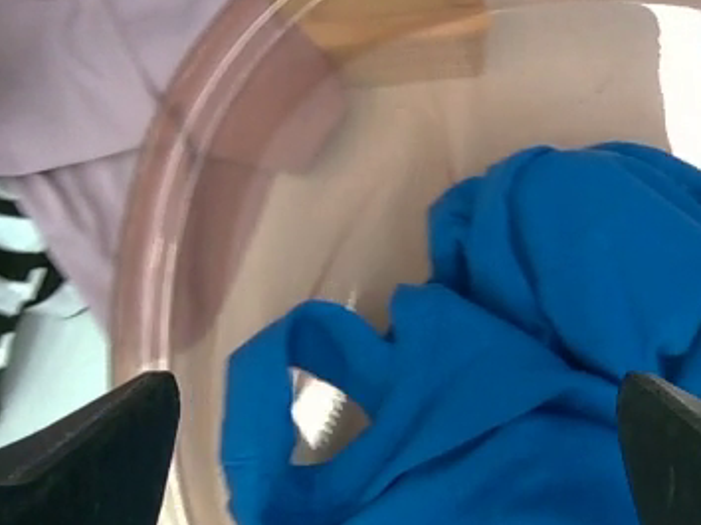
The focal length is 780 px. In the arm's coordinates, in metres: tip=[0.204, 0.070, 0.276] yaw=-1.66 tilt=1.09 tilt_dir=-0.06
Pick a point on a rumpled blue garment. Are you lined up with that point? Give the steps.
Rumpled blue garment: at (555, 381)
Where the gripper would land if it went straight down: (430, 432)
Error right in the image ≈ 0.055 m
Error up in the image ≈ 0.021 m
Image right, in the arm's axes = (cos(yaw), sin(yaw)) = (cos(-1.66), sin(-1.66)) = (-0.089, -0.996)
Image up, in the arm's axes = (-sin(yaw), cos(yaw)) = (0.996, -0.089)
Move = error right × image right + error up × image up = 0.055 × (-0.089, -0.996) + 0.021 × (0.996, -0.089) = (0.016, -0.057) m
Target = tip + move = (0.204, 0.070) + (0.016, -0.057) = (0.220, 0.013) m
Distance to move = √(0.016² + (-0.057)²) = 0.059 m
Lined up (within 0.02 m)? 0.059 ≥ 0.02, so no
